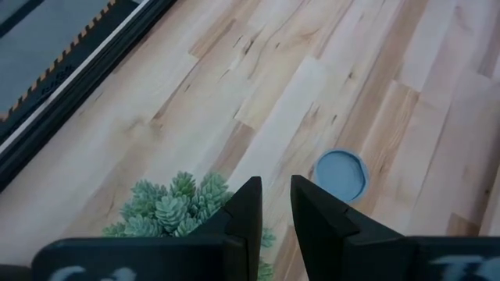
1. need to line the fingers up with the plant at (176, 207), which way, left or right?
left
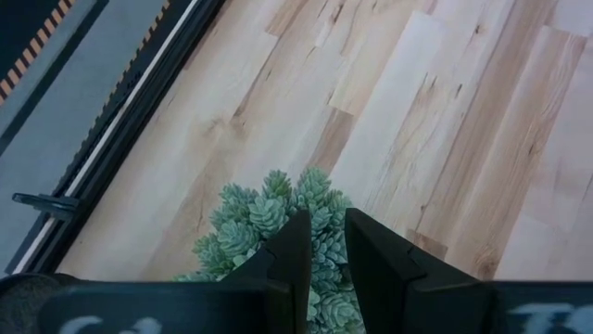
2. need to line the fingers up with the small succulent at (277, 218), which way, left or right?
left
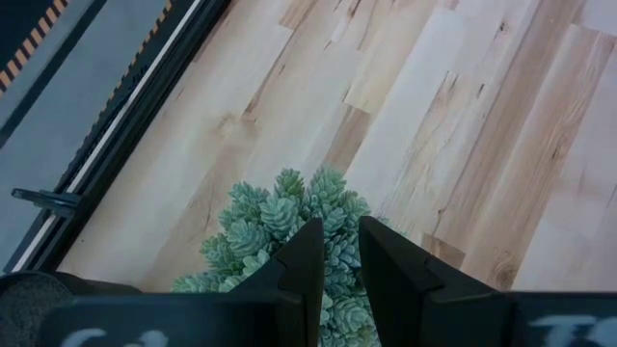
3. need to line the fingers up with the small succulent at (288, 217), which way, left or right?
left
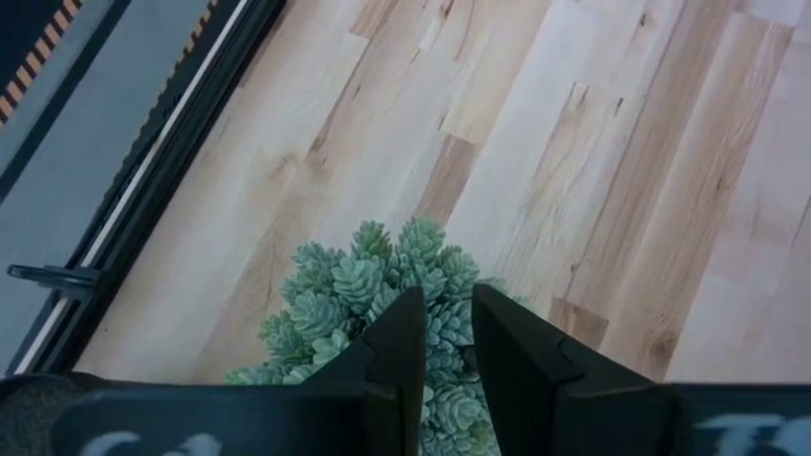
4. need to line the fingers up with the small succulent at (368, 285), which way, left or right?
left
